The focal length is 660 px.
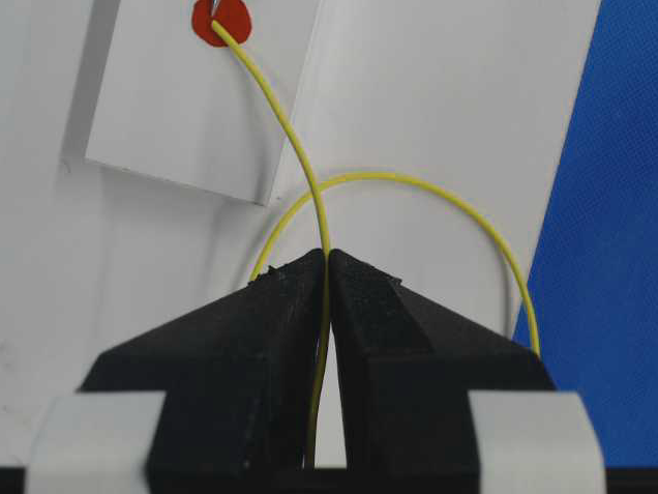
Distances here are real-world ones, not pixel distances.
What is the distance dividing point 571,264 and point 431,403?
0.183 metres

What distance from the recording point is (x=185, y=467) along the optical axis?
0.198ft

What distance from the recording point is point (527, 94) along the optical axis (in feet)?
0.738

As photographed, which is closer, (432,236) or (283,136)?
(283,136)

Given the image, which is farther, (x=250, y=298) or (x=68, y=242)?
(x=68, y=242)

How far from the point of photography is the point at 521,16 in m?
0.223

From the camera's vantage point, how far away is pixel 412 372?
7.3cm

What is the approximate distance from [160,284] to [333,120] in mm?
79

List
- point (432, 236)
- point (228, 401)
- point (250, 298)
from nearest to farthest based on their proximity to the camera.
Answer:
1. point (228, 401)
2. point (250, 298)
3. point (432, 236)

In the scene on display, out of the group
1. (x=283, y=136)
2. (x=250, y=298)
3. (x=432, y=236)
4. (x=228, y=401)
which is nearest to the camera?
(x=228, y=401)

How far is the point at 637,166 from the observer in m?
0.233

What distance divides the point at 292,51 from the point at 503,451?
0.503 feet

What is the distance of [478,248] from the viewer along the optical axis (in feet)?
0.749

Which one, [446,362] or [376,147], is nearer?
[446,362]

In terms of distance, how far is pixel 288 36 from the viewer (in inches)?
7.56

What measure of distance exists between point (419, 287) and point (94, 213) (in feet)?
0.366

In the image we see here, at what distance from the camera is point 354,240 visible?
223mm

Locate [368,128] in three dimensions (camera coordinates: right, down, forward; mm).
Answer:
(13, -40, 221)

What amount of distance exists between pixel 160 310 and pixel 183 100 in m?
0.071

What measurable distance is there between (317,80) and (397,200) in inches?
1.90

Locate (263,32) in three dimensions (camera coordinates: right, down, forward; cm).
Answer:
(-1.9, -6.3, 19.2)

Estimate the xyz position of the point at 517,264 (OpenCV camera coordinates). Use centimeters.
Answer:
(6.6, 0.6, 23.1)

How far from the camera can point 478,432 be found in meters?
0.065
